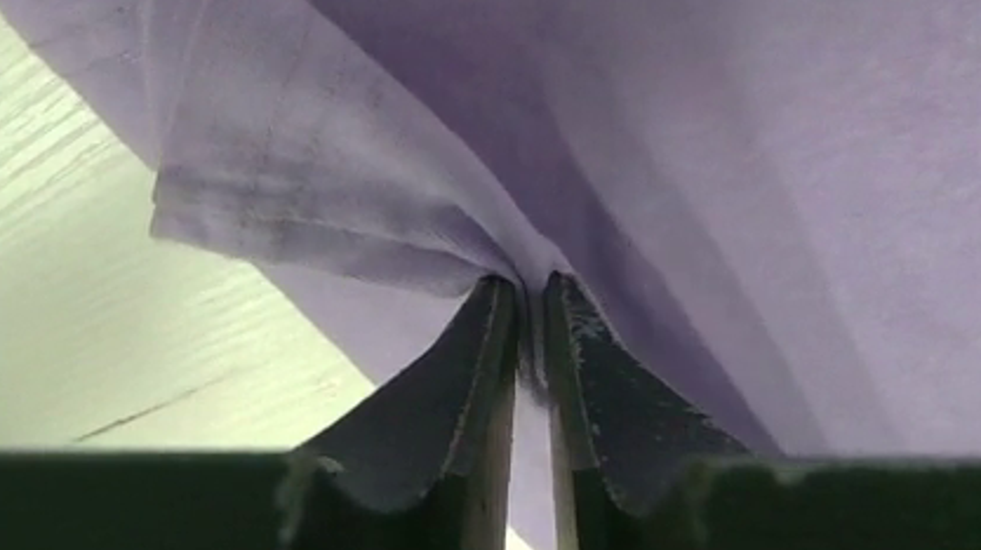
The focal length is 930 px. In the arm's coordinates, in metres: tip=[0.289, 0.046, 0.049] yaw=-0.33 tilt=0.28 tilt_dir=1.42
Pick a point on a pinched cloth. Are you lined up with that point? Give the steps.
Pinched cloth: at (368, 196)
Spot straight below the gripper: (532, 248)
Gap right in the image ≈ -0.031 m
Gap up in the image ≈ 0.003 m
Image right, in the arm's axes = (cos(yaw), sin(yaw)) = (cos(-0.33), sin(-0.33)) = (0.946, -0.324)
Image up, in the arm's axes = (-sin(yaw), cos(yaw)) = (0.324, 0.946)
Move = gap right · image right + gap up · image up = -0.031 · (0.946, -0.324) + 0.003 · (0.324, 0.946) = (-0.028, 0.013) m
Goal = tip + move = (0.289, 0.046) + (-0.028, 0.013) = (0.261, 0.059) m
Length of the move = √((-0.028)² + 0.013²) = 0.031 m
Lined up (within 0.02 m)? 0.031 ≥ 0.02, so no
